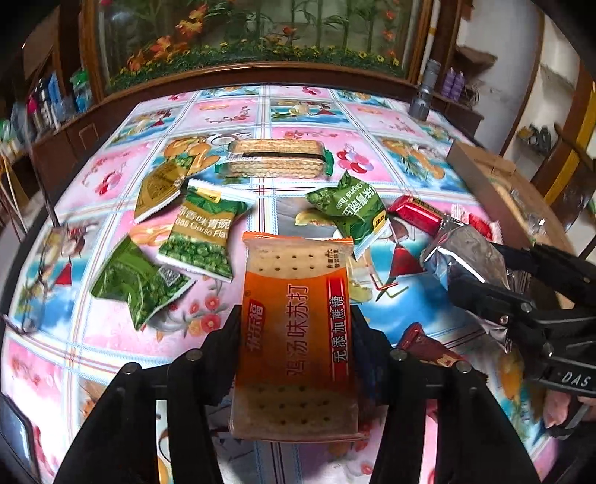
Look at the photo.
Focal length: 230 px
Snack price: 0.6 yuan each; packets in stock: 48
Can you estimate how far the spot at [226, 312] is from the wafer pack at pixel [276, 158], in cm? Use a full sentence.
In the real scene, the wafer pack at pixel [276, 158] and the spot at [226, 312] are separated by 13.7 centimeters, point to point.
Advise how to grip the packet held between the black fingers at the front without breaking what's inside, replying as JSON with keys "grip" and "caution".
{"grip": "hold lightly by both long sides", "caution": "squeezing hard may crush the biscuits"}
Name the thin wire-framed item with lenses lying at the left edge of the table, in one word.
Glasses
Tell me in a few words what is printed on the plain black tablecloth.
It's not plain black; it's colourful, with fruit pictures.
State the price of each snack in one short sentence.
Each snack costs 0.6 yuan.
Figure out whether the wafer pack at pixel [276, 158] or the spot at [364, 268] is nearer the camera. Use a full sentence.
The spot at [364, 268] and the wafer pack at pixel [276, 158] differ in depth, and the closer of them is the spot at [364, 268].
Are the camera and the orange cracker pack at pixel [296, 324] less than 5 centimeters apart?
no
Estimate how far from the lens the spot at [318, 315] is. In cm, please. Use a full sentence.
The distance from the camera to the spot at [318, 315] comes out to 10.7 centimeters.
